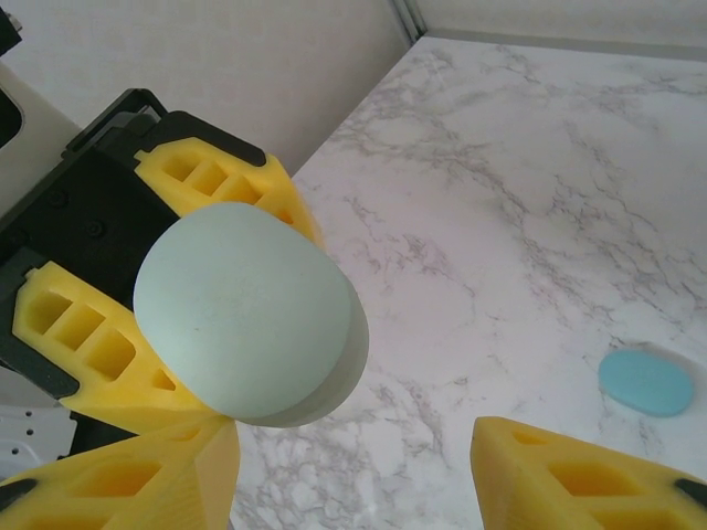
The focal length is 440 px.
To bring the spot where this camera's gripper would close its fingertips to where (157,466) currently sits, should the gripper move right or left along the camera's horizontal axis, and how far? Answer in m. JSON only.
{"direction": "left", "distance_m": 0.032}

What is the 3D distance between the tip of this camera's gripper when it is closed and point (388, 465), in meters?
0.35

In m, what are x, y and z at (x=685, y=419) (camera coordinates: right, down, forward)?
(0.244, 0.111, 0.317)

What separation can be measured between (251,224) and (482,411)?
353 mm

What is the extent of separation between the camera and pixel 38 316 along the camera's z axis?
112 mm

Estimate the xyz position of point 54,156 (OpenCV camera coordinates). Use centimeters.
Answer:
(-9.8, -3.7, 14.2)

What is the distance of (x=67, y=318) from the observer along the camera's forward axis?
0.360 feet

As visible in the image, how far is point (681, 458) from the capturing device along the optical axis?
1.008ft

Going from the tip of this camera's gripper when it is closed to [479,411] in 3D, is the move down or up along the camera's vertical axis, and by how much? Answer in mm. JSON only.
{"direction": "down", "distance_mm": 94}

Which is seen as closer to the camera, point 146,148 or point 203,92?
point 146,148

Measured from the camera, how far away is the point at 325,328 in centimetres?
8.7

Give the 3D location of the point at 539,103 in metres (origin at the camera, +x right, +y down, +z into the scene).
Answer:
(0.236, -0.210, 0.549)

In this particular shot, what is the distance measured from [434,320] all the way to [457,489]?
0.16 metres

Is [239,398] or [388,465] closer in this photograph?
[239,398]

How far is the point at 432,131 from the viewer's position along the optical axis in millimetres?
625

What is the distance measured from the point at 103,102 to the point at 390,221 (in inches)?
16.63

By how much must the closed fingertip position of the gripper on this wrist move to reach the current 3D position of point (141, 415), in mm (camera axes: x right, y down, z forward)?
(-50, -1, 7)

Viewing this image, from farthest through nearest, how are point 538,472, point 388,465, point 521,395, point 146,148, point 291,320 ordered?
1. point 388,465
2. point 521,395
3. point 146,148
4. point 291,320
5. point 538,472

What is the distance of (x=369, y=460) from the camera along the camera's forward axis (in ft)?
1.38

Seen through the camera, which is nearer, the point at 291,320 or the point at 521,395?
the point at 291,320

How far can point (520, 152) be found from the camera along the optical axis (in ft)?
1.72

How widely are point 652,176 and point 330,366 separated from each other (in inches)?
18.28

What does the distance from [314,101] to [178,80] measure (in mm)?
240

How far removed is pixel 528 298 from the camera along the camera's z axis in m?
0.42

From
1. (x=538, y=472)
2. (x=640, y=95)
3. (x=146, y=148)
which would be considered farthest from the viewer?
(x=640, y=95)

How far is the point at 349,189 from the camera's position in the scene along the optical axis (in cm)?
65.3

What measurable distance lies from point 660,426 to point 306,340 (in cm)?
35.2
